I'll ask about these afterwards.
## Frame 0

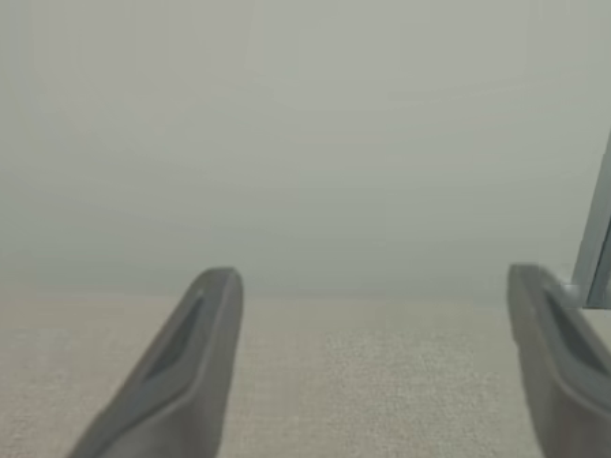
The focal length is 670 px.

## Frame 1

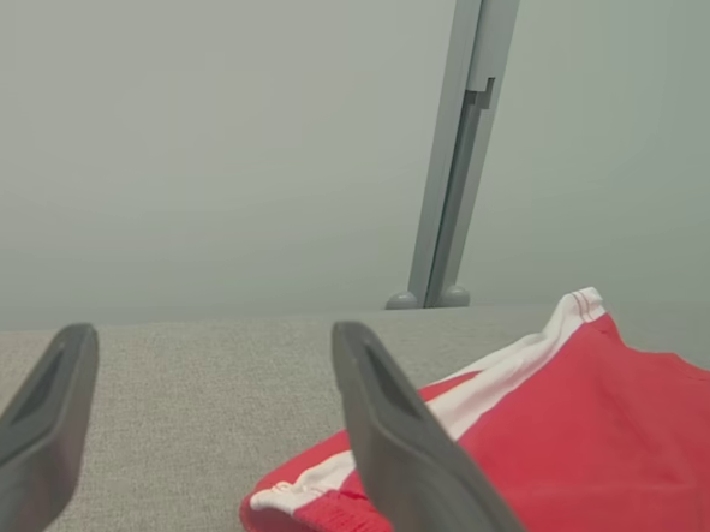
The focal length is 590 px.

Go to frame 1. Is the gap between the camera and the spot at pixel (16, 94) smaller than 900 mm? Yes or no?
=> yes
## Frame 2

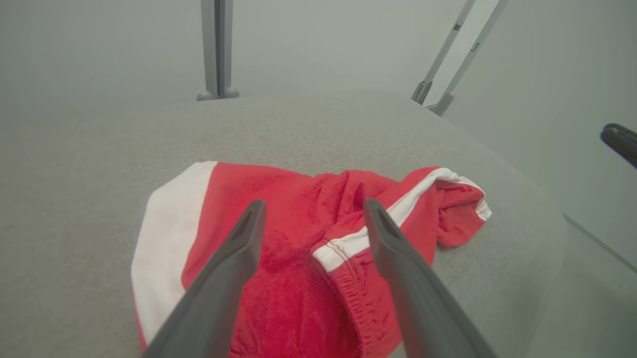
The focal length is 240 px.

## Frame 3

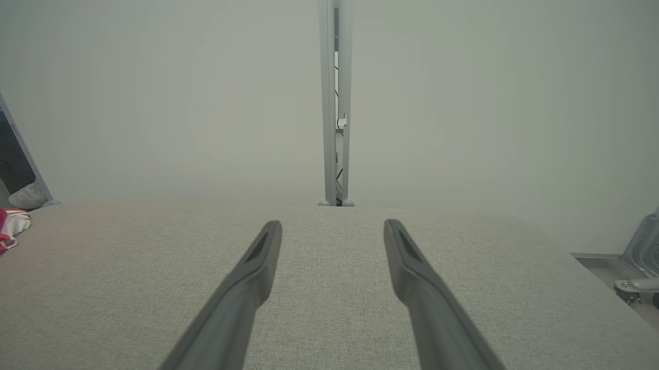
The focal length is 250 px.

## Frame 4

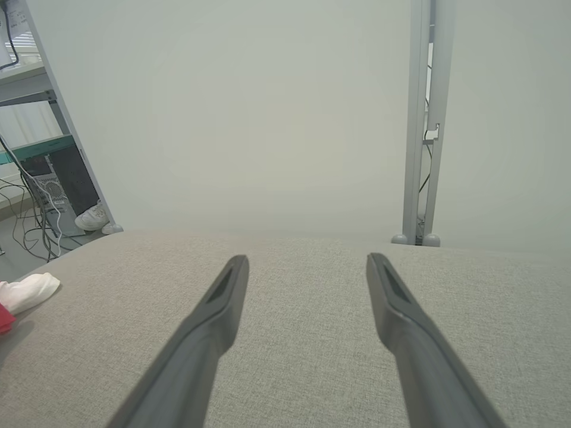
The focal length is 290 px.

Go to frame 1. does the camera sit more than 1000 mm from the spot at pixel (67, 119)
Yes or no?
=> no
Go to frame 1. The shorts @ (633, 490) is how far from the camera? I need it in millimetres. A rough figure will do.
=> The camera is 227 mm from the shorts @ (633, 490).
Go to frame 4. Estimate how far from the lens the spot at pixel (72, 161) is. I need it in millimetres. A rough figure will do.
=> 1646 mm, roughly.
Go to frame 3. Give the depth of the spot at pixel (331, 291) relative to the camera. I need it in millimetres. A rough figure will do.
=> Close to 282 mm.
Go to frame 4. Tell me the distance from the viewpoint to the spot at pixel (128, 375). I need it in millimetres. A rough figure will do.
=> I'd estimate 273 mm.
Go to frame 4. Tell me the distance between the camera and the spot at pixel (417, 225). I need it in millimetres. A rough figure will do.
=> Somewhere near 715 mm.
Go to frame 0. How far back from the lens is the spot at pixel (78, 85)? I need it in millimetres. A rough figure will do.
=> 654 mm, roughly.
